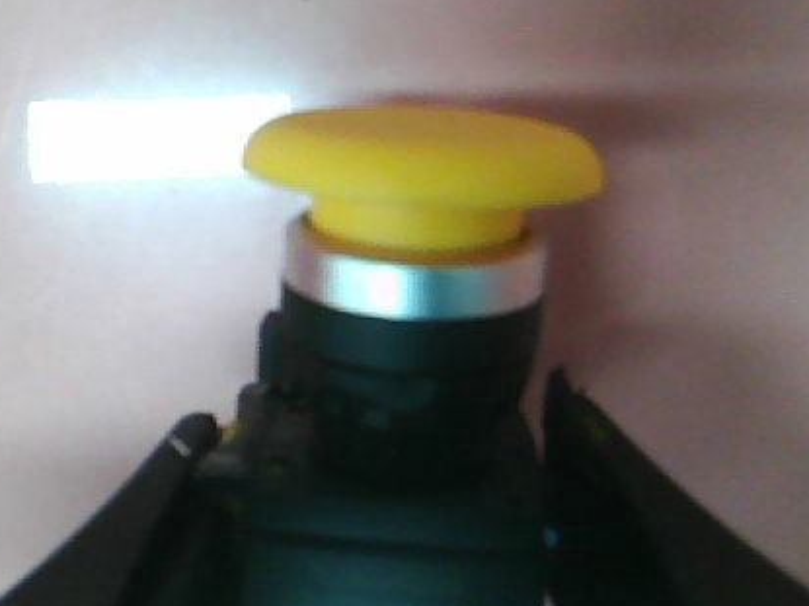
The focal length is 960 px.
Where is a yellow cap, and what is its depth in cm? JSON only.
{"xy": [404, 178], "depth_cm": 9.5}
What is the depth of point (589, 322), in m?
0.141
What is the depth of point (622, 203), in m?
0.138
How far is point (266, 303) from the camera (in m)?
0.143
